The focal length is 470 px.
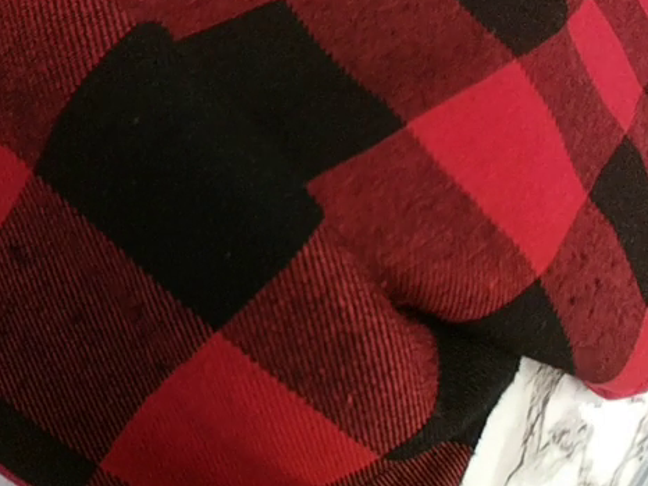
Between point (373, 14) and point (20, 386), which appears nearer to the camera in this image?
point (20, 386)

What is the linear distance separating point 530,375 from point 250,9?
0.113m

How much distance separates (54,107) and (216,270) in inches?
1.59

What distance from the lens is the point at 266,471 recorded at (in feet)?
0.274

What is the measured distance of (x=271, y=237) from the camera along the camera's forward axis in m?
0.082

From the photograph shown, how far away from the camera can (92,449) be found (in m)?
0.072

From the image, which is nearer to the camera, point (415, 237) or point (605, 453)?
point (415, 237)

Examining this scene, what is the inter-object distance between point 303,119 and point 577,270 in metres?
0.079

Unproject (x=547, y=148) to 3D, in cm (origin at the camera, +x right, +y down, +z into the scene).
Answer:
(5.6, -2.4, 10.7)

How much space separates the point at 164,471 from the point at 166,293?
34mm

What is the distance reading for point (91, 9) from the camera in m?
0.069

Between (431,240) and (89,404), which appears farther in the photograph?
(431,240)

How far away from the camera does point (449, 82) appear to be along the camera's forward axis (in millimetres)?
97

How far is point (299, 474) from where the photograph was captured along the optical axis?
8.5 centimetres

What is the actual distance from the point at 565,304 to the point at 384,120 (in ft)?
0.211

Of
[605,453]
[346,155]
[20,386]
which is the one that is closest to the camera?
[20,386]

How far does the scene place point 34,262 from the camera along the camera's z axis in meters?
0.069

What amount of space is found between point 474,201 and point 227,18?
2.47 inches

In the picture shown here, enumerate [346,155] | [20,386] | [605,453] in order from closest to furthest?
[20,386], [346,155], [605,453]

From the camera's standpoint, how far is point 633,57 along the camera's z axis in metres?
0.136

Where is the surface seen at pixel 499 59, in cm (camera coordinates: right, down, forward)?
(4.2, -4.4, 10.2)

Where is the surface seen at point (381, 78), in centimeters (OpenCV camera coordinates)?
(1.2, -3.3, 9.1)

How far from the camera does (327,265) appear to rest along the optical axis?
0.086 metres
